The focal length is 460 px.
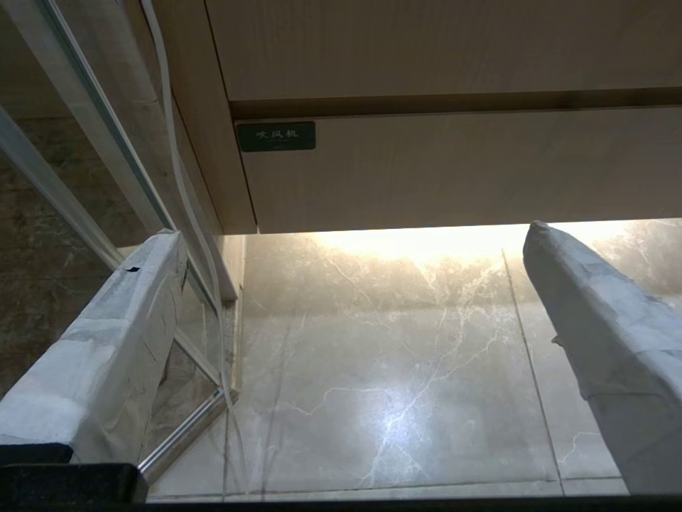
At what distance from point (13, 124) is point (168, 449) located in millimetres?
670

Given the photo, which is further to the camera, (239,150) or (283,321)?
(283,321)

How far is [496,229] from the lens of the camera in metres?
1.078

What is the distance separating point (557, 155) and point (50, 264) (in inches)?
39.53

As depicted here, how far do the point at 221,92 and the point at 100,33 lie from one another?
15.1 centimetres

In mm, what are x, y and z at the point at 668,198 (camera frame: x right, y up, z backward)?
(543, 94, -790)

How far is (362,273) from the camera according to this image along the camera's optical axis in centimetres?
101.8

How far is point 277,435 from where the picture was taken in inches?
33.46

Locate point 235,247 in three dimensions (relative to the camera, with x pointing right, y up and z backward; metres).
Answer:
(-0.211, 0.017, -0.909)

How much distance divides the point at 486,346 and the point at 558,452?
22.4 cm

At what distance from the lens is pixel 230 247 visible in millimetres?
856

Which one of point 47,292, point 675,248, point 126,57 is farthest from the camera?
point 675,248

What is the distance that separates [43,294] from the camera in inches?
36.84

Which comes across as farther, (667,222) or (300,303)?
(667,222)

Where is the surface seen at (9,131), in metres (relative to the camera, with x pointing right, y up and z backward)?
(-0.209, 0.078, -0.278)

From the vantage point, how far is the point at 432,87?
0.543m

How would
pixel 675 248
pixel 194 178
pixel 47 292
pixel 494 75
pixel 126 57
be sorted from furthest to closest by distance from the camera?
pixel 675 248 → pixel 47 292 → pixel 194 178 → pixel 494 75 → pixel 126 57

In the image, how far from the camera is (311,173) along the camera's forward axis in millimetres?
665

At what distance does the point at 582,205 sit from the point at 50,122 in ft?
2.525

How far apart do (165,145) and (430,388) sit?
0.659m

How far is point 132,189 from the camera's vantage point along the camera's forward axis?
487 millimetres

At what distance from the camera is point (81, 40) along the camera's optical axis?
0.367 meters

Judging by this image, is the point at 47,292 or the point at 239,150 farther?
the point at 47,292
